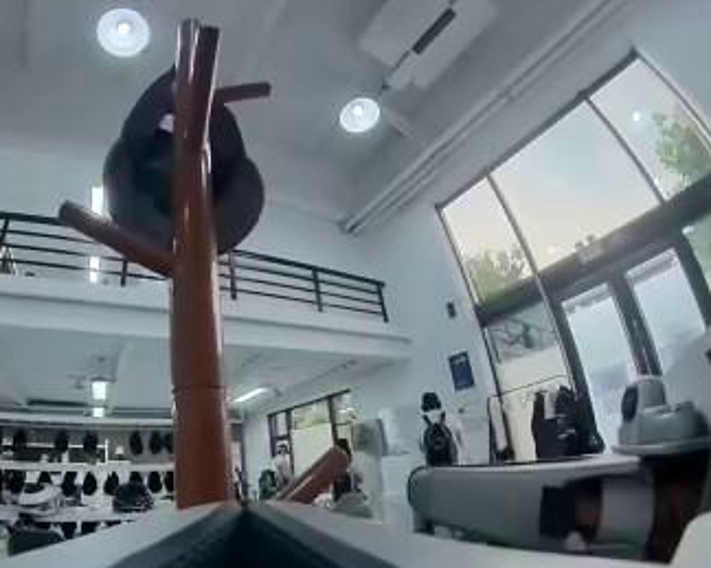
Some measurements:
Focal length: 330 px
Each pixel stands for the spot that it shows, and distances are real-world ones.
A straight line from point (281, 174) to point (279, 95) would be 1.17 metres long.
Looking at point (279, 95) and point (36, 150), the one further back is point (279, 95).
The z-distance from the camera to point (281, 174) is 5.02 metres.
The depth of point (494, 327) exceeds that of point (529, 413) by 0.71 metres.
From the look of it, point (336, 367) is 4.83 metres from the camera.
As the crow flies, point (36, 150) to point (494, 327) is 6.41 metres.
The Euclidean distance from point (529, 413) to point (336, 367) measures 2.61 metres.
